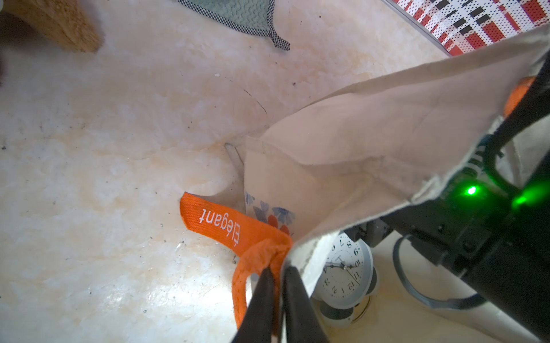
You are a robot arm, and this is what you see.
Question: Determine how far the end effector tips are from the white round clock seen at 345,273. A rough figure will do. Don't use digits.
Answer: twenty-four centimetres

